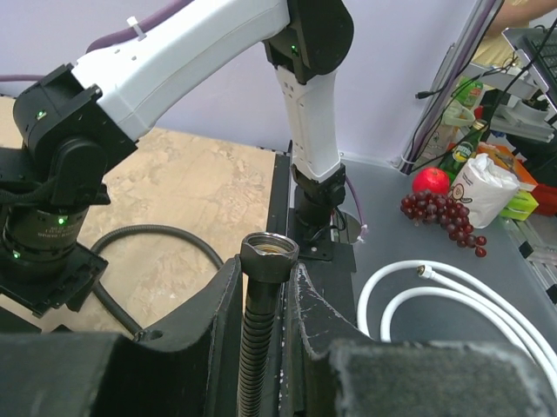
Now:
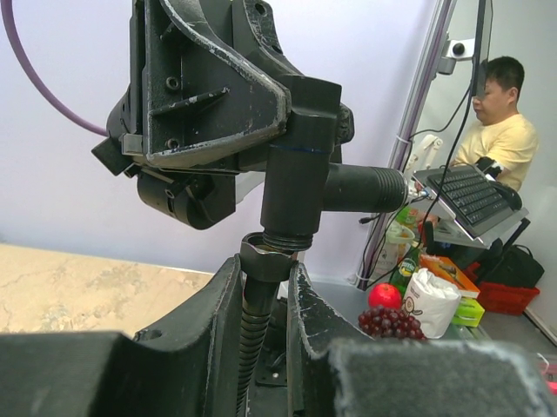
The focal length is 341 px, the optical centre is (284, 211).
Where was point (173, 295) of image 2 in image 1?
[207, 165]
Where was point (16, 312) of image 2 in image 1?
hidden
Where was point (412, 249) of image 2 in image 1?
[472, 132]
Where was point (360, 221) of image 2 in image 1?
[417, 96]
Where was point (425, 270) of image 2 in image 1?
[484, 156]
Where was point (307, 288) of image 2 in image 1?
on the gripper
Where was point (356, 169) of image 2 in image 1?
moved
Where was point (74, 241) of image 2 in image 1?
hidden
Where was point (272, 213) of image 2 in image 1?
moved
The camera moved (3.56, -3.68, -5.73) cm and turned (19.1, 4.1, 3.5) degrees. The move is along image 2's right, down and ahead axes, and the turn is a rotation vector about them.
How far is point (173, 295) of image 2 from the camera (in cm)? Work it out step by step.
Same point in image 1: (207, 165)
Lens distortion: small
With the camera's turn undone = (207, 165) rotated by (-19.1, -4.1, -3.5) degrees = (180, 286)
Disparity in y = 286 − 295 = -9 px, too small to triangulate
Depth ≈ 77.5 cm
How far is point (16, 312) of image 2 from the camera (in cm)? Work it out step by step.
Same point in image 1: hidden, so can't triangulate
Depth ≈ 64.0 cm
